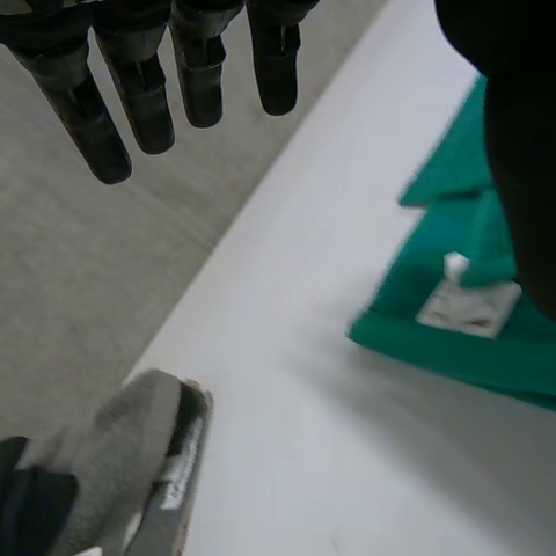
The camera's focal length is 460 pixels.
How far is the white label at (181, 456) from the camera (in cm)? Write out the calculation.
Physical size ≈ 6.7 cm
Edge pixels: (165, 509), (193, 422)
Apparent size = sqrt((193 - 165)^2 + (509 - 422)^2) = 91 px
Depth = focal length * physical size / apparent size = 460 * 6.7 / 91 = 33.9 cm
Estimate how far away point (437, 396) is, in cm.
20.9
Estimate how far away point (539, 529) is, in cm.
14.7
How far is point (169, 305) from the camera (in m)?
0.681
